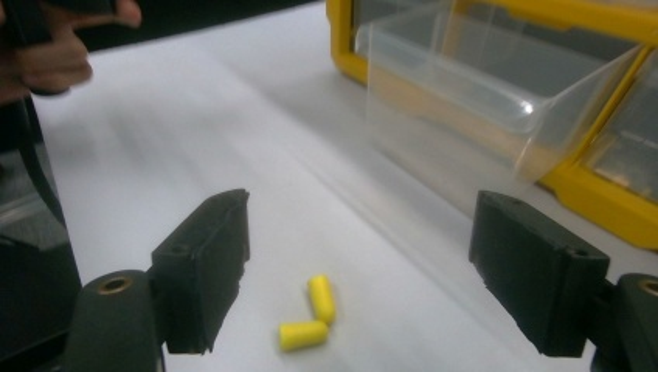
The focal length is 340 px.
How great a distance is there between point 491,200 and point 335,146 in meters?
0.21

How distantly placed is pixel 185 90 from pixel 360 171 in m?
0.22

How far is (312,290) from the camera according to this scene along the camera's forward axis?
7.17 inches

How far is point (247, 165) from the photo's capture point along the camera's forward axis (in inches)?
10.68

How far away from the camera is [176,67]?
0.40 m

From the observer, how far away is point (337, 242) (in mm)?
217

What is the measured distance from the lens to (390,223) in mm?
228

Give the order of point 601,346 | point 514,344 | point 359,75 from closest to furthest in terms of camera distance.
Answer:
point 601,346, point 514,344, point 359,75

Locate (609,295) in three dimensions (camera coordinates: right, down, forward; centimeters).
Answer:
(5.5, 2.1, 6.6)

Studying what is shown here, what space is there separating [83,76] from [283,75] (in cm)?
19.2

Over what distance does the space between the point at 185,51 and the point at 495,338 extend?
1.463ft

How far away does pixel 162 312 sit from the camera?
6.5 centimetres

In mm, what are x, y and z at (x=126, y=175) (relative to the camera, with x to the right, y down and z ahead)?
(-157, -8, 262)

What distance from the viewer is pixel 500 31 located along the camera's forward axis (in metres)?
0.21

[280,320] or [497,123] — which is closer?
[497,123]

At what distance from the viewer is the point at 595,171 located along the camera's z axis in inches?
8.76

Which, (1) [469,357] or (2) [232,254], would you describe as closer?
(2) [232,254]
